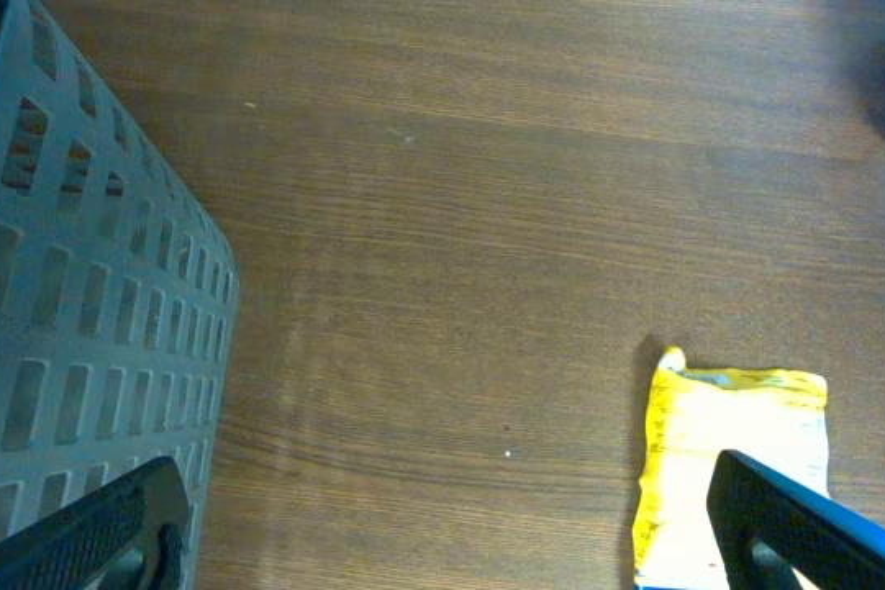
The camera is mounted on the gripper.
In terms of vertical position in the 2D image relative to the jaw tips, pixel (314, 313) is further up.
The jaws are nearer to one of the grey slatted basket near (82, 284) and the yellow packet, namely the grey slatted basket.
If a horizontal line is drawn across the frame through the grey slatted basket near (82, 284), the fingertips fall below it.
